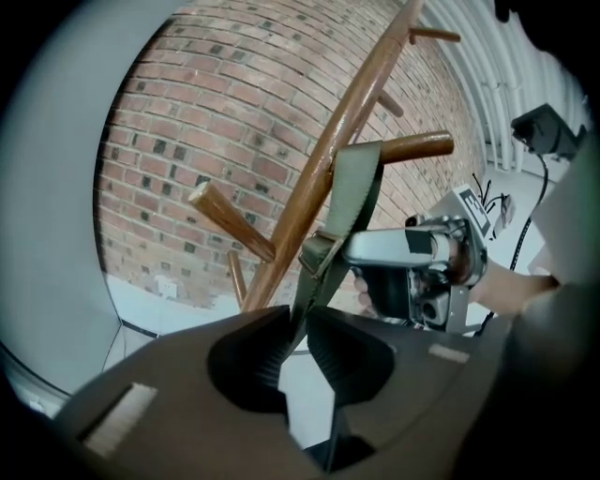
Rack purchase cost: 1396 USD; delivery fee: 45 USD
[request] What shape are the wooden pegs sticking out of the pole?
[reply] Short, rounded rods
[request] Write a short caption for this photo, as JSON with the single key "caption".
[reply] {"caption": "A green strap hanging on a wooden rack by a brick wall"}
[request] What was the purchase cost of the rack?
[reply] The rack's purchase cost was 1396 USD.
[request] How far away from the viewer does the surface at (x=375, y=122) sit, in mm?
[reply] ~401 millimetres
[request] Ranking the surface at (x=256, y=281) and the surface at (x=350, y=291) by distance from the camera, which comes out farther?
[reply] the surface at (x=350, y=291)
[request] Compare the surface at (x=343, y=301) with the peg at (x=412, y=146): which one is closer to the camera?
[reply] the peg at (x=412, y=146)
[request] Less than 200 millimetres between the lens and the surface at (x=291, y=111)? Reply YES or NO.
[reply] NO
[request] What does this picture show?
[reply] A gripper camera's view of a wooden rack with pegs and a green strap looped over it, with a brick-patterned wall behind and another gripper-like device held nearby.
